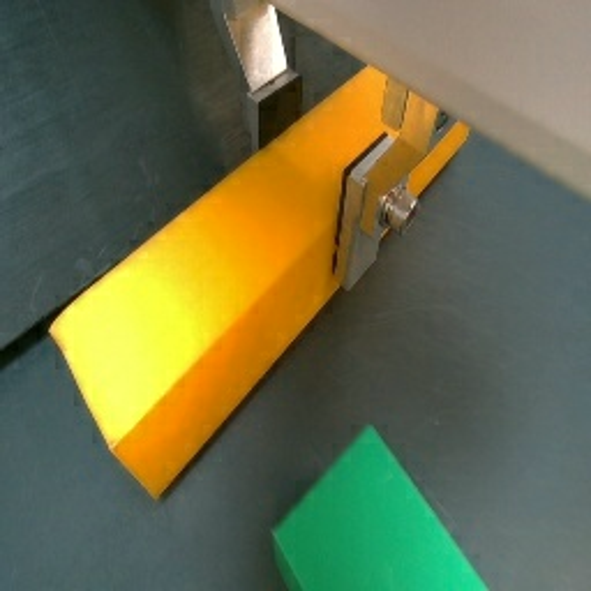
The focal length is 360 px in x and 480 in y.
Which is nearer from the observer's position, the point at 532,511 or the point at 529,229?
the point at 532,511

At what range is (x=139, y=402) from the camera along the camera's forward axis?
89 millimetres

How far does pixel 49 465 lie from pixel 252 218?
3.77 inches

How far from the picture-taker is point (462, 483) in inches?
4.93

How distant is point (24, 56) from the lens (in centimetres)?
13.1

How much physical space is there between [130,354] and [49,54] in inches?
4.02

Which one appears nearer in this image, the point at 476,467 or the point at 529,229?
the point at 476,467

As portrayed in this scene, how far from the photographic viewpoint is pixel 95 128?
5.72 inches

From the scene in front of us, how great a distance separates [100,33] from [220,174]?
63mm

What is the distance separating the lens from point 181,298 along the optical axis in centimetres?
10.2

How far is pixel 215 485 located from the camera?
0.123m

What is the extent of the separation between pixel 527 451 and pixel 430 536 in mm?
78

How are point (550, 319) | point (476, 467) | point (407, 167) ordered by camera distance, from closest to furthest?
point (407, 167)
point (476, 467)
point (550, 319)

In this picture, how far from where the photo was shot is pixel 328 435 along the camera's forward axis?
0.132 meters

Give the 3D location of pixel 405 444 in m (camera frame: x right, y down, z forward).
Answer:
(0.042, 0.040, 0.131)

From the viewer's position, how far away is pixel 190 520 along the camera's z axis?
0.388 feet

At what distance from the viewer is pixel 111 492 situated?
12.1 centimetres

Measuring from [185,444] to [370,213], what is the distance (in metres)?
0.078

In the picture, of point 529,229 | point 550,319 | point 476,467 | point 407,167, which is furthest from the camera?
point 529,229

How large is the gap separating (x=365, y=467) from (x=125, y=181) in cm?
13.0

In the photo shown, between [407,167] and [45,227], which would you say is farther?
[45,227]

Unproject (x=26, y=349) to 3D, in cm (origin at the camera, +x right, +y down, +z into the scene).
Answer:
(-10.6, 1.6, 14.4)

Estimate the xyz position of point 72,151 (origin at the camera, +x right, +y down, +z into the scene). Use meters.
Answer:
(-0.085, -0.044, 0.142)
